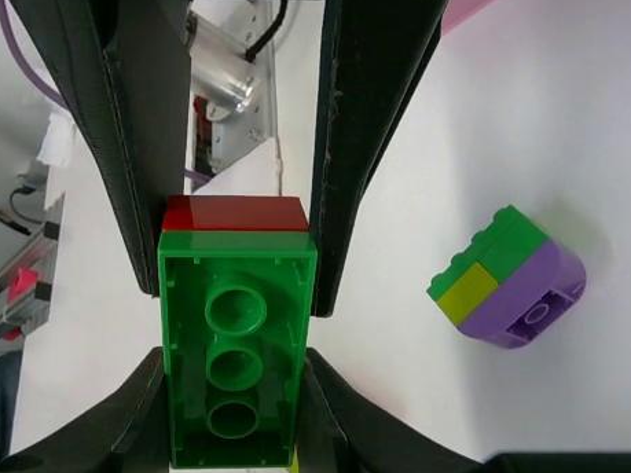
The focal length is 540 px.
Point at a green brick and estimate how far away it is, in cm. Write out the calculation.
Location: (235, 288)
Edge pixels: (164, 349), (304, 349)
Span in the image = 304 - 164 = 140 px
True span: about 3.1 cm
Distance from the camera = focal length * true span / span in the image = 540 * 3.1 / 140 = 12.0 cm
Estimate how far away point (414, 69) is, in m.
0.09
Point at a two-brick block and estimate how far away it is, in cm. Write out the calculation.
Location: (506, 288)
Edge pixels: (463, 332), (553, 239)
Span in the image = sqrt((553 - 463)^2 + (332 - 239)^2) = 129 px
True span: about 6.1 cm
Distance from the camera = focal length * true span / span in the image = 540 * 6.1 / 129 = 25.5 cm
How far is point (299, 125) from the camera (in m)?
0.48
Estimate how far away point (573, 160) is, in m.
0.28
